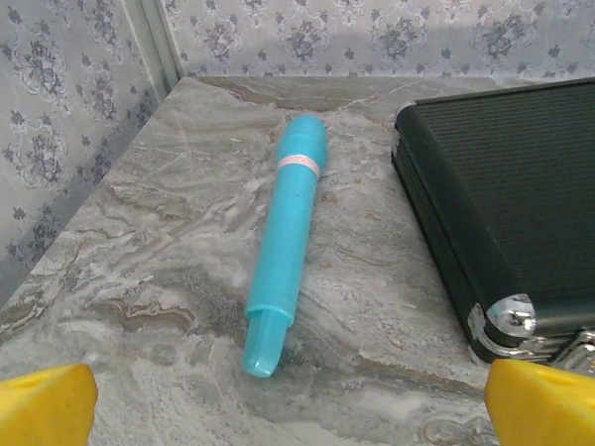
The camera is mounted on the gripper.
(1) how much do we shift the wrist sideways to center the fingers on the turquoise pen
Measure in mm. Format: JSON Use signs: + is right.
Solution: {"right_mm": -3}
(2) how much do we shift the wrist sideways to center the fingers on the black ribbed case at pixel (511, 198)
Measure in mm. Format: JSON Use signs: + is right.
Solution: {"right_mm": 134}
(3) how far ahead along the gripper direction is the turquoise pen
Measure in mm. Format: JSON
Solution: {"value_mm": 176}
